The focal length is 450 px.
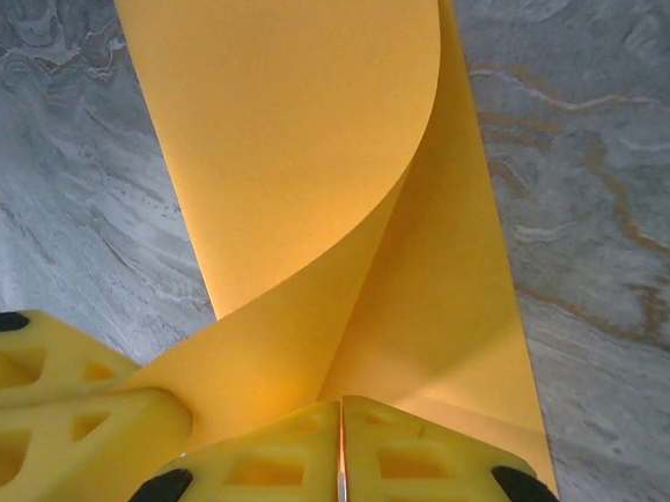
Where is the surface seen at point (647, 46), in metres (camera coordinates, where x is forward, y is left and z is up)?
(0.062, -0.043, 0.028)

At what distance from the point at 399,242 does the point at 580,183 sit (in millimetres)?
36

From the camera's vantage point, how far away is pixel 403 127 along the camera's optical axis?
88mm

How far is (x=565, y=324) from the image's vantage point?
3.16 inches

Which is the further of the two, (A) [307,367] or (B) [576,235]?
(A) [307,367]

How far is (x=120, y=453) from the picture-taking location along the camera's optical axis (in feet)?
0.26

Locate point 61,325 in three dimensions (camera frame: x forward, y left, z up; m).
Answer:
(0.096, 0.058, -0.016)

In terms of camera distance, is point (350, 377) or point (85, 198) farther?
point (85, 198)

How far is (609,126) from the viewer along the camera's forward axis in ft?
0.22

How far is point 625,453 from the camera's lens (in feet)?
0.26

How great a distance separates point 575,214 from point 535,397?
0.04 metres

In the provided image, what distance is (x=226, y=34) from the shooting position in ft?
0.37

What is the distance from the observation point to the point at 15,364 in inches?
3.59

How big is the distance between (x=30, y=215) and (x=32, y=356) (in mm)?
200

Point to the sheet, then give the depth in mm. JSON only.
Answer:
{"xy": [289, 122], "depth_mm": 107}

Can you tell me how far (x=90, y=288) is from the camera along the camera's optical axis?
0.742ft

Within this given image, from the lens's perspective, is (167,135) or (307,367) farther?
(167,135)
